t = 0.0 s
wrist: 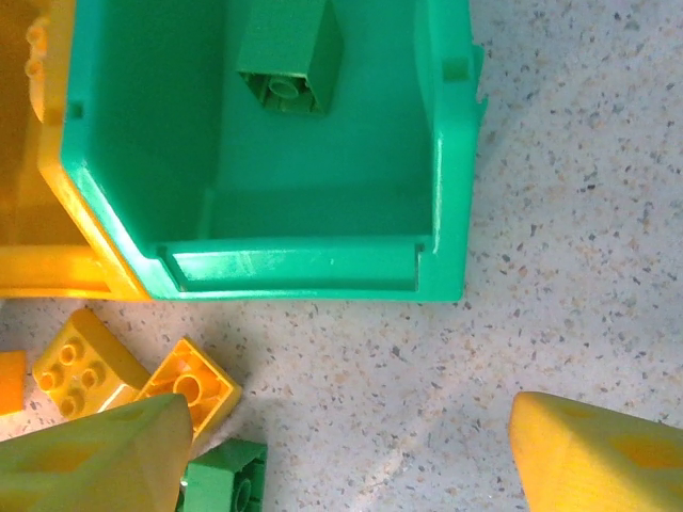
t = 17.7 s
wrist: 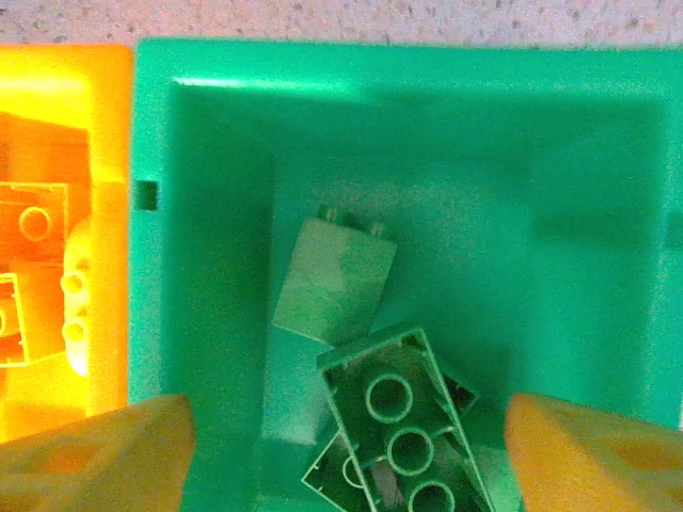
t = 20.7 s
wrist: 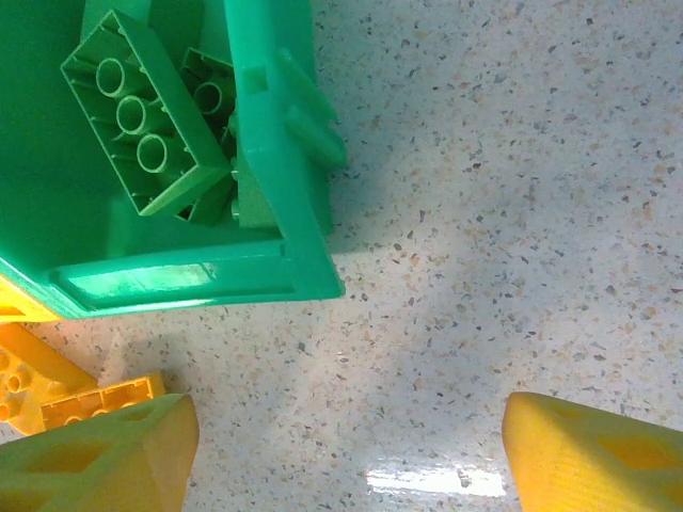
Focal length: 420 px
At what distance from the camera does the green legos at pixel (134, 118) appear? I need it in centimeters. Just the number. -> 14.9
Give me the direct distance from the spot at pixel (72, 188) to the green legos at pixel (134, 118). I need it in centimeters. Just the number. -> 4.9
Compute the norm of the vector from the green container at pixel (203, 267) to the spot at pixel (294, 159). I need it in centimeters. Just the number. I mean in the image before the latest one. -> 6.8
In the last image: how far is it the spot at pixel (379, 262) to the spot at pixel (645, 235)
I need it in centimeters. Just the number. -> 9.5
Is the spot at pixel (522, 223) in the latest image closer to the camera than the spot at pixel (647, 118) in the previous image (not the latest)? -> no
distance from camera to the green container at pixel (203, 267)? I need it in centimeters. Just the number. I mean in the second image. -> 11.2
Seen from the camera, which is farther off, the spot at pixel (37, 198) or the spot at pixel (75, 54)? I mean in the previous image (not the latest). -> spot at pixel (37, 198)
